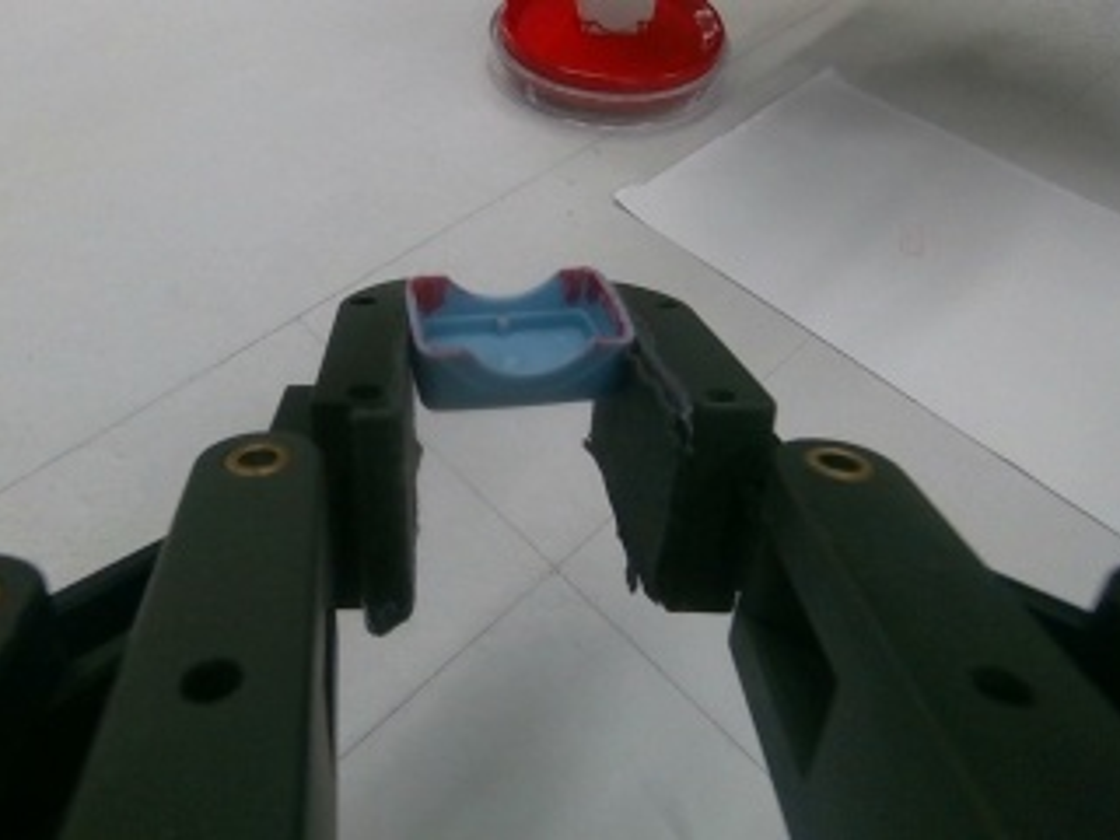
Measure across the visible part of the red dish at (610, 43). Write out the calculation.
True span ≈ 7.0 cm
Edge pixels: (505, 56), (719, 56)
Apparent span = 719 − 505 = 214 px
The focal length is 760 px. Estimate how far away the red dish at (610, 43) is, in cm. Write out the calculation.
Depth = focal length × true span ÷ apparent span = 760 × 7.0 ÷ 214 = 24.9 cm
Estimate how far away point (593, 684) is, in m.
0.144
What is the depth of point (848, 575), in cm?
6.4
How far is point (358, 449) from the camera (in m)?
0.083
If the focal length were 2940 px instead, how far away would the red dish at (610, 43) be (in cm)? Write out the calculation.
Depth = focal length × true span ÷ apparent span = 2940 × 7.0 ÷ 214 = 96.2 cm
